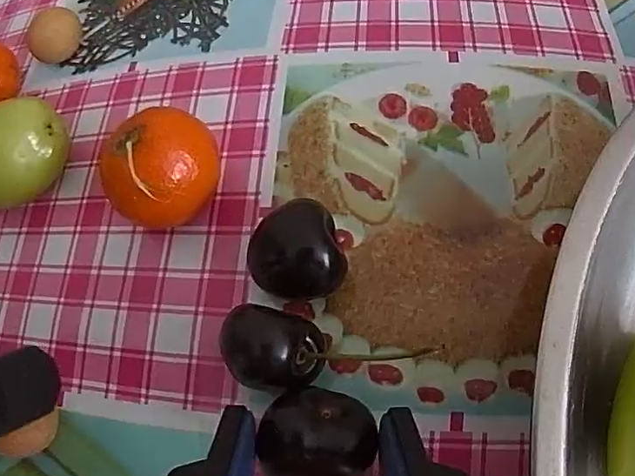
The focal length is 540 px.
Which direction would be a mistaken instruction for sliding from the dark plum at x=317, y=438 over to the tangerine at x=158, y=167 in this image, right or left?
right
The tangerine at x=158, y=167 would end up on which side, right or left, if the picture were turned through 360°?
left
